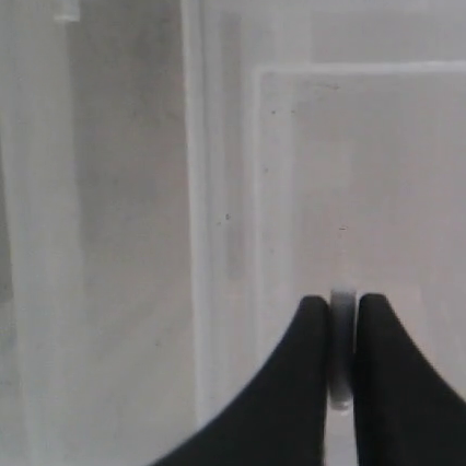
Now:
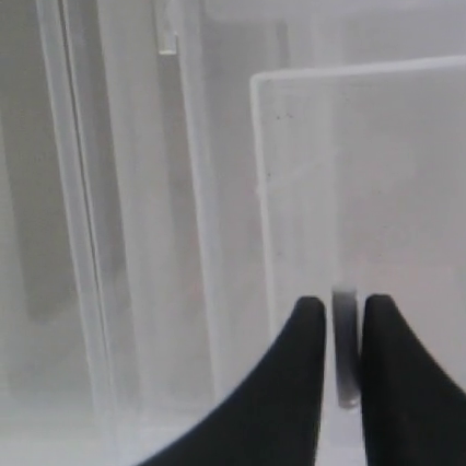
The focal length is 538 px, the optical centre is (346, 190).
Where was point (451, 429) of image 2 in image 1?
on the gripper
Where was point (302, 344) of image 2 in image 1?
on the gripper
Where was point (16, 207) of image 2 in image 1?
out of view
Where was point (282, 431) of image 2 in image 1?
on the gripper
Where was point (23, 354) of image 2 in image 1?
out of view
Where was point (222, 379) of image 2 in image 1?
[124, 441]
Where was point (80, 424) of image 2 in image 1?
out of view
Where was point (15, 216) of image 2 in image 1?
out of view
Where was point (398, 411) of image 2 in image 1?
on the gripper
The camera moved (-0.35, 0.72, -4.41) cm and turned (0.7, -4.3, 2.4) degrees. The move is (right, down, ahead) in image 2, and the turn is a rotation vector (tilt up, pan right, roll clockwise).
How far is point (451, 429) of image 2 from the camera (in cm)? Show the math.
Same point in image 1: it moves with the camera, so can't triangulate
Depth by eye ≈ 6.9 cm
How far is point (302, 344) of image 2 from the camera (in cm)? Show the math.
Same point in image 1: it moves with the camera, so can't triangulate
Depth by eye ≈ 9.3 cm
